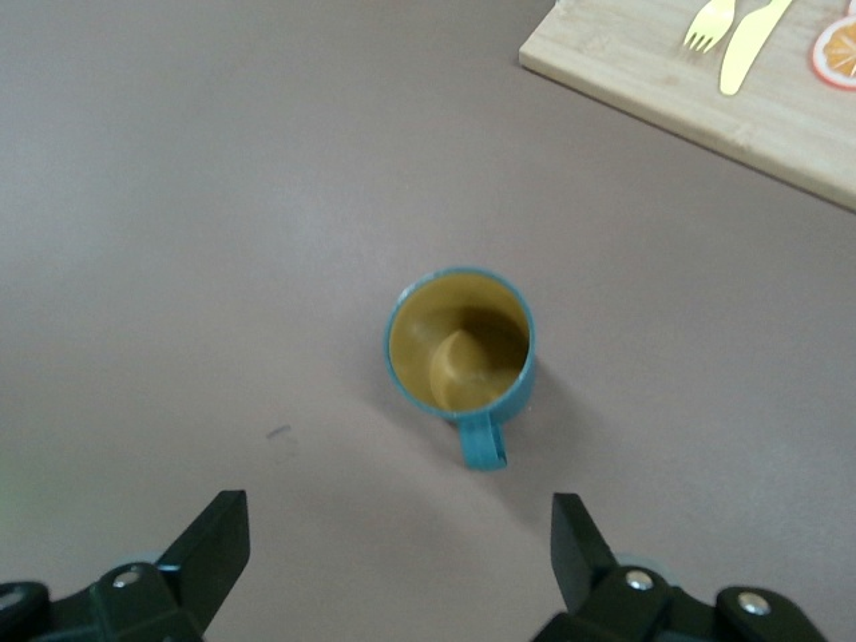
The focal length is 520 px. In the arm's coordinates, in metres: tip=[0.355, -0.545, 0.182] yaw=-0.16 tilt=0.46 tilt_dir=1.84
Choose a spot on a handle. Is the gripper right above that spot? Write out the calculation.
Handle: at (483, 444)
Where the gripper would land: (478, 512)
Gap right in the image ≈ 0.016 m
Gap up in the image ≈ 0.035 m
Image right, in the arm's axes = (cos(yaw), sin(yaw)) = (cos(-0.16), sin(-0.16)) = (0.987, -0.159)
Image up, in the arm's axes = (-sin(yaw), cos(yaw)) = (0.159, 0.987)
Move = gap right × image right + gap up × image up = 0.016 × (0.987, -0.159) + 0.035 × (0.159, 0.987) = (0.021, 0.032) m
Goal = tip + move = (0.355, -0.545) + (0.021, 0.032) = (0.376, -0.513) m
Length of the move = √(0.021² + 0.032²) = 0.038 m
Lined up (within 0.02 m)? 0.038 ≥ 0.02, so no
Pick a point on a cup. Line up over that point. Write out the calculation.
Cup: at (459, 344)
Where the gripper would land: (478, 512)
Gap right in the image ≈ -0.008 m
Gap up in the image ≈ 0.115 m
Image right, in the arm's axes = (cos(yaw), sin(yaw)) = (cos(-0.16), sin(-0.16)) = (0.987, -0.159)
Image up, in the arm's axes = (-sin(yaw), cos(yaw)) = (0.159, 0.987)
Move = gap right × image right + gap up × image up = -0.008 × (0.987, -0.159) + 0.115 × (0.159, 0.987) = (0.010, 0.115) m
Goal = tip + move = (0.355, -0.545) + (0.010, 0.115) = (0.365, -0.430) m
Length of the move = √(0.010² + 0.115²) = 0.115 m
Lined up to begin with (within 0.02 m)? 0.115 ≥ 0.02, so no
